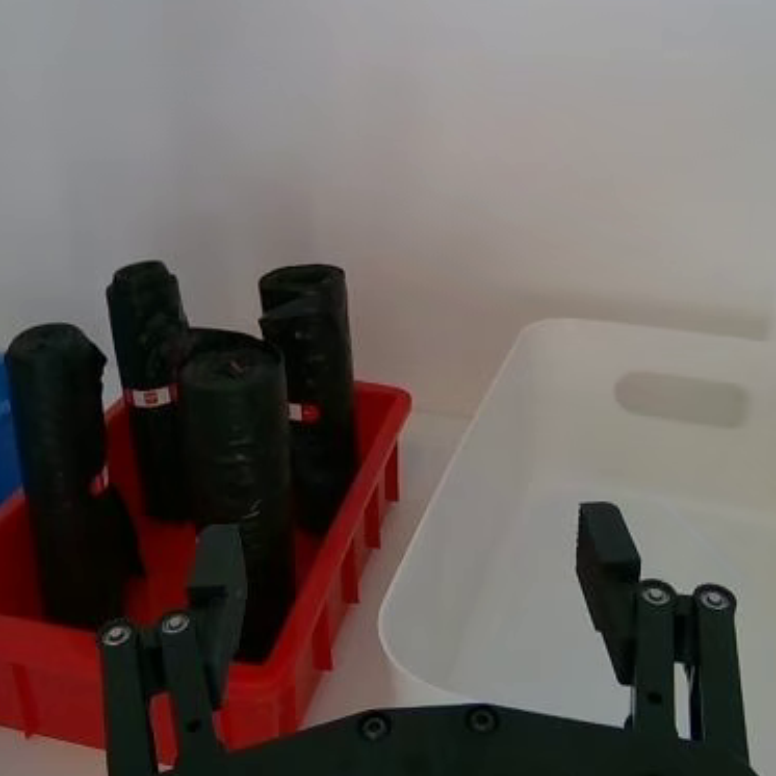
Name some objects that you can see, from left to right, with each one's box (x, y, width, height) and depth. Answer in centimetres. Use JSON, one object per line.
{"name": "black garbage bag roll", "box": [4, 325, 137, 303], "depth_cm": 39.3}
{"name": "black garbage bag roll", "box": [106, 260, 83, 260], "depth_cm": 45.2}
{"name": "black garbage bag roll", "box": [179, 331, 116, 331], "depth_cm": 33.8}
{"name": "black garbage bag roll", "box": [258, 264, 100, 271], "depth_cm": 42.9}

